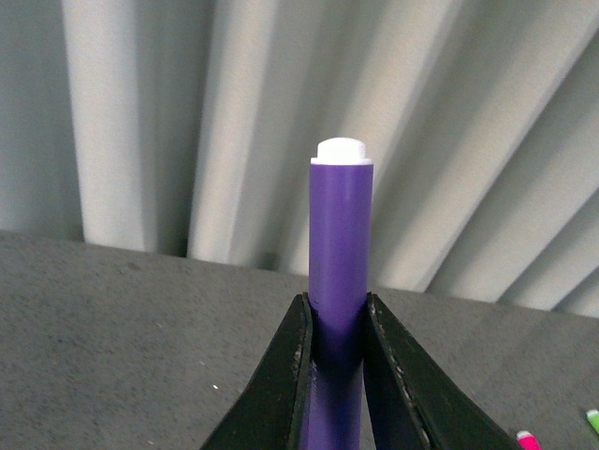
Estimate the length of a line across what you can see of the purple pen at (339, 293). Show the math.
Actual size ≈ 1.4 cm
Edges: (309, 293), (366, 294)
Apparent size = √((366 - 309)² + (294 - 293)²) = 57 px
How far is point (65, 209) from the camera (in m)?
0.429
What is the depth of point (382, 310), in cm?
9.1
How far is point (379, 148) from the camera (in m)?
0.370
